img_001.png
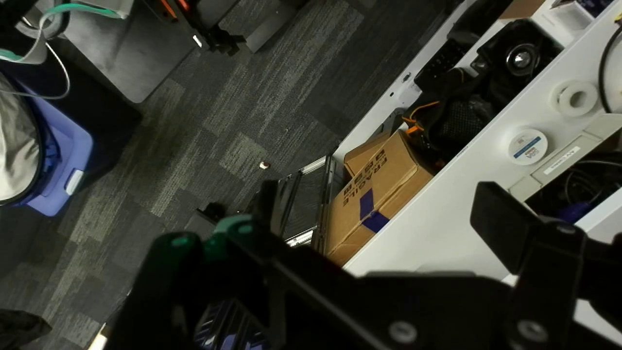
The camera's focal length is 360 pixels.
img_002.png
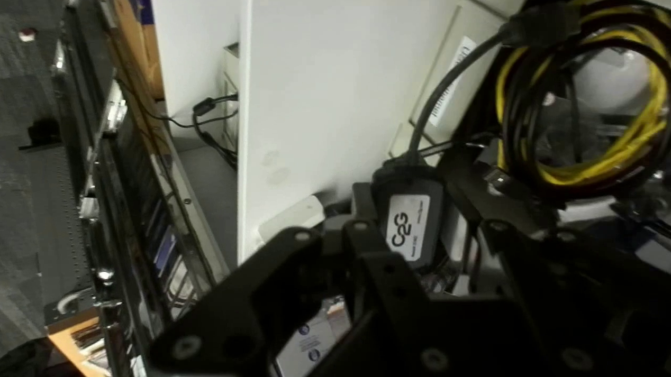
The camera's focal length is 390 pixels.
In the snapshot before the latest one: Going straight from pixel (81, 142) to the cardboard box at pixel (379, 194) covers 1241 mm.
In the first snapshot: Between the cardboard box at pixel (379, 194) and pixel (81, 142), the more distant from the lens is pixel (81, 142).
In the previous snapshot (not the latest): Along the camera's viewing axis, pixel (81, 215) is 2160 mm out.
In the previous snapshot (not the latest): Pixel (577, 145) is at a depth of 574 mm.
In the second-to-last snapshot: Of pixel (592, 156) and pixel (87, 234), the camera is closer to pixel (592, 156).
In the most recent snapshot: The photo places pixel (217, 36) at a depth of 573 mm.
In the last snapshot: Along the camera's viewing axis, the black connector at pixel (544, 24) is 209 mm out.
